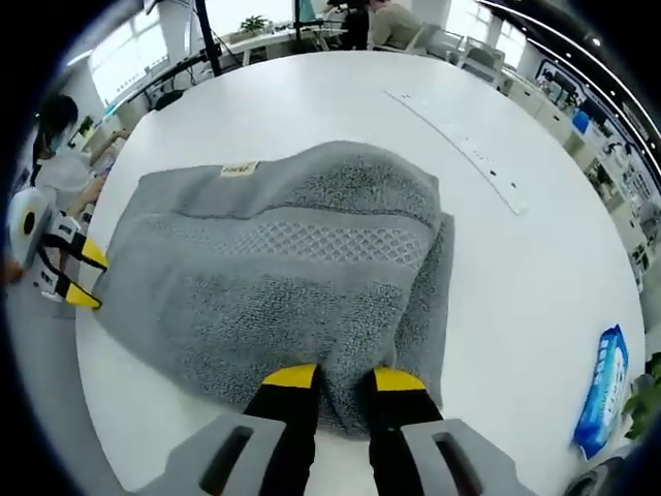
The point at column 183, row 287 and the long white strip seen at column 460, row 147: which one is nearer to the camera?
The point at column 183, row 287.
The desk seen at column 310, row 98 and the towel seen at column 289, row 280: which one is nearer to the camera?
The towel.
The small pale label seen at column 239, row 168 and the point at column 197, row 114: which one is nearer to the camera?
The small pale label seen at column 239, row 168.
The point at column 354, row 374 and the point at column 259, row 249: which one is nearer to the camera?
The point at column 354, row 374.
